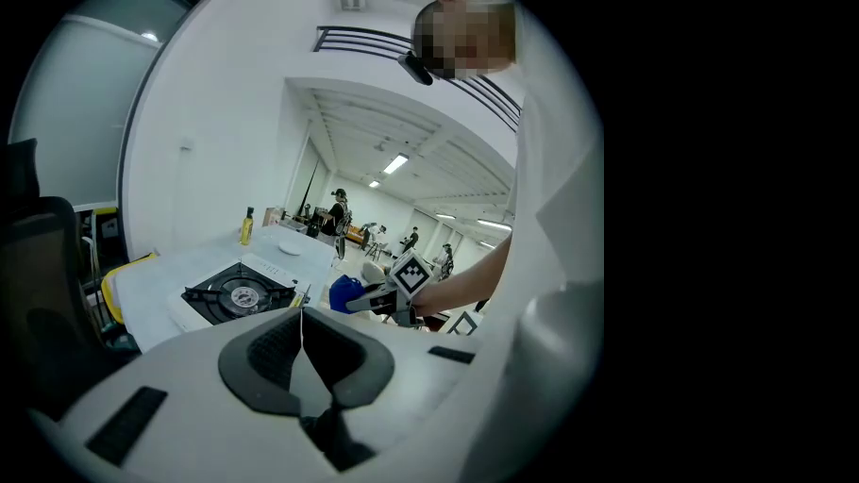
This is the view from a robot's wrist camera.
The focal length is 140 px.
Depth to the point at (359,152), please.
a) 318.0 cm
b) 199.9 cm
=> a) 318.0 cm
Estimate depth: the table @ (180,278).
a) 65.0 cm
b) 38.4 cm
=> b) 38.4 cm
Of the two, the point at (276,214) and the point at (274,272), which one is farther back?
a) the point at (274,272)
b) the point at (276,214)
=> b) the point at (276,214)
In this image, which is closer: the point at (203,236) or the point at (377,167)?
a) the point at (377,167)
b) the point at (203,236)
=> b) the point at (203,236)
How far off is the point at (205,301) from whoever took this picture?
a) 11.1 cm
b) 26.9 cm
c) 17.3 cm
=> b) 26.9 cm
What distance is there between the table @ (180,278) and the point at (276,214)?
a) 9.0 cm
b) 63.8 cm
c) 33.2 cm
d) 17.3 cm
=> b) 63.8 cm
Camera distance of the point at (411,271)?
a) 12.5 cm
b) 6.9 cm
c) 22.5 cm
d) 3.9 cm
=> c) 22.5 cm
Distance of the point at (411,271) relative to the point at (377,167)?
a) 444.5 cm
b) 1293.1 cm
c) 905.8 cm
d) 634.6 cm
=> a) 444.5 cm
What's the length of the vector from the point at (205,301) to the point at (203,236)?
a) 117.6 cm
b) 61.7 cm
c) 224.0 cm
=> a) 117.6 cm
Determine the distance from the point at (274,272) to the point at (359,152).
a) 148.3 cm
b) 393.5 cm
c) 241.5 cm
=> b) 393.5 cm
